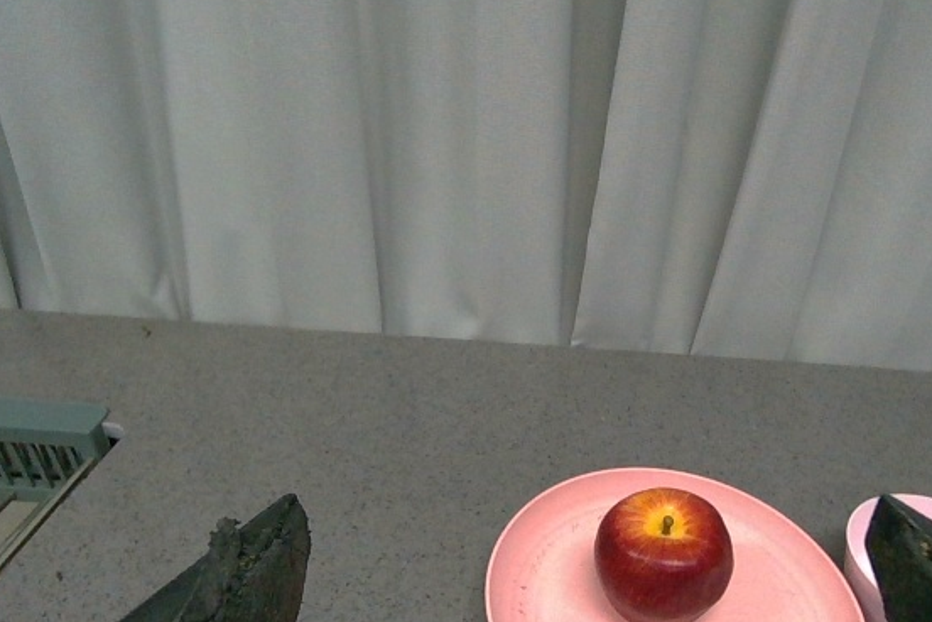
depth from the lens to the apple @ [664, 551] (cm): 37.2
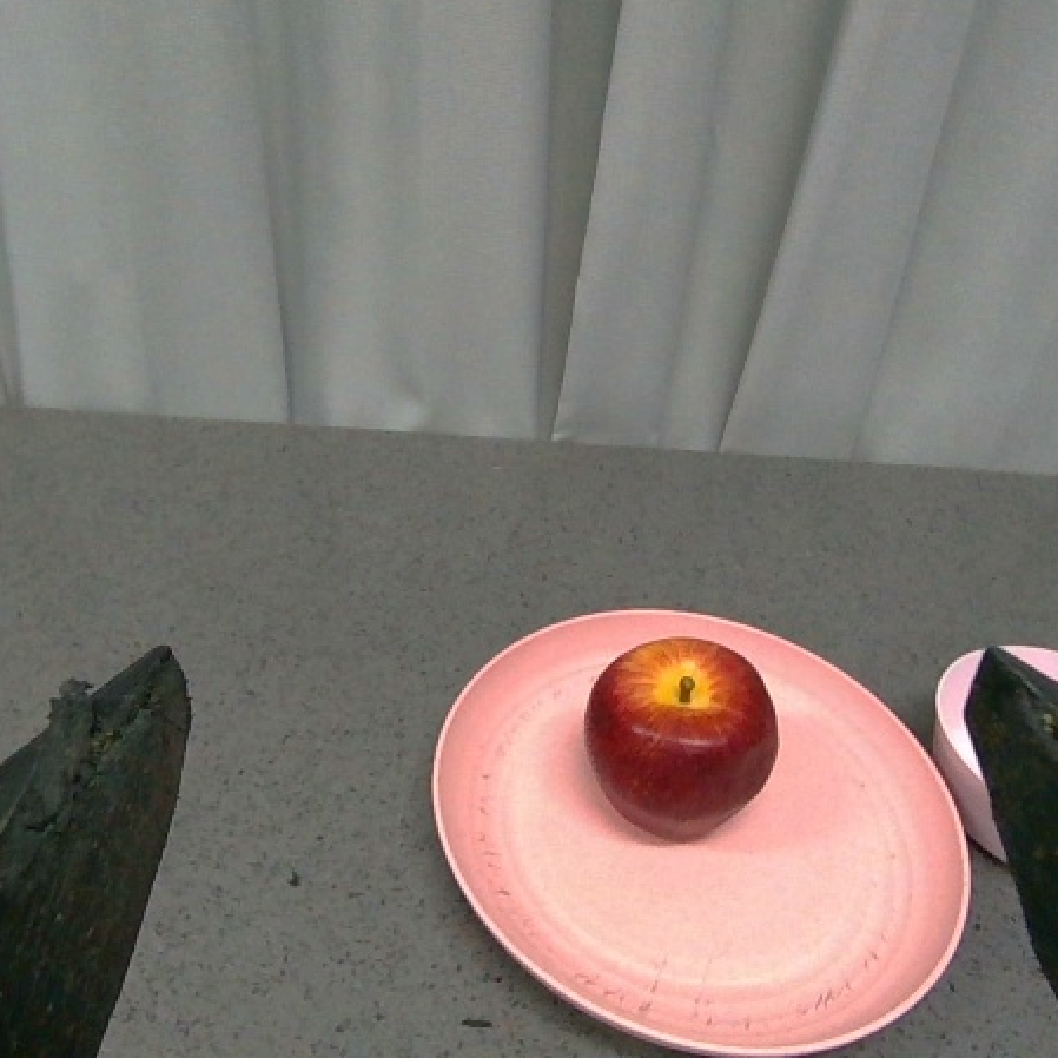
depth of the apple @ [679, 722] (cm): 37.5
